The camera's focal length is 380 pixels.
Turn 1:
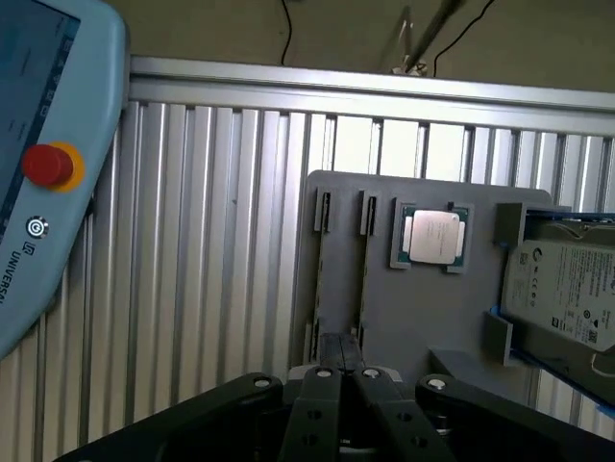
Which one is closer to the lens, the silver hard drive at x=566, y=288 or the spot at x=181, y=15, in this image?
silver hard drive at x=566, y=288
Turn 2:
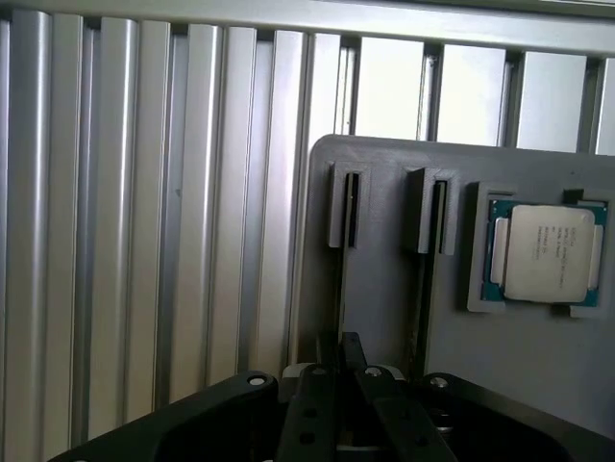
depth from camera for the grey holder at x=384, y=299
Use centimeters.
18
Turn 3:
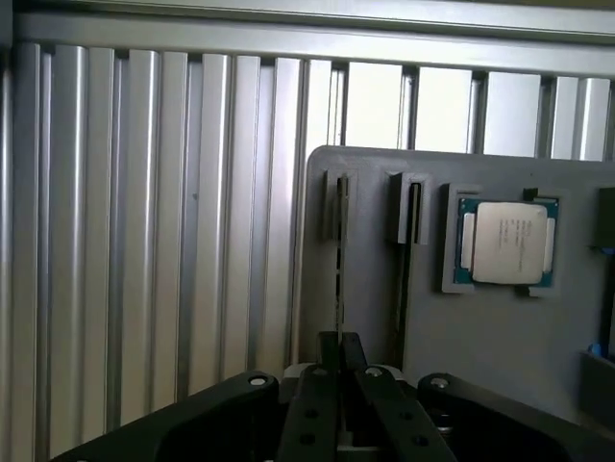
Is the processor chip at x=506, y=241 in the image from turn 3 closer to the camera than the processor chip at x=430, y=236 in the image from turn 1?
Yes.
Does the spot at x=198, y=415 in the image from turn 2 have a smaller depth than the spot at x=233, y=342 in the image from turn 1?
Yes.
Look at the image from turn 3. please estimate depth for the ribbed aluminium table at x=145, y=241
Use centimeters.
21
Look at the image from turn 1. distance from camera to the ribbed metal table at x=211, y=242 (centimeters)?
33
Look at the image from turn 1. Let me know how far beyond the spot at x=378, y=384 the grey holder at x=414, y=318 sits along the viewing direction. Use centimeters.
22
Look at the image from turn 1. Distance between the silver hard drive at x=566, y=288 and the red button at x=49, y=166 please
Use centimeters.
36
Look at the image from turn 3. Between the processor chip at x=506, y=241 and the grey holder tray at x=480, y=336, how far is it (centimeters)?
6
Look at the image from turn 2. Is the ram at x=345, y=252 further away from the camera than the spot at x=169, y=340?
No.
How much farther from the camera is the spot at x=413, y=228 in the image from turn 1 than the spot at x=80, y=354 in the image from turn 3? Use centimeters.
9
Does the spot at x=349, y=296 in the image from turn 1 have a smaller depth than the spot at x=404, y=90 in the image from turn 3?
No.
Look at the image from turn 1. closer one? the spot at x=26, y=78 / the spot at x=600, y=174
spot at x=26, y=78
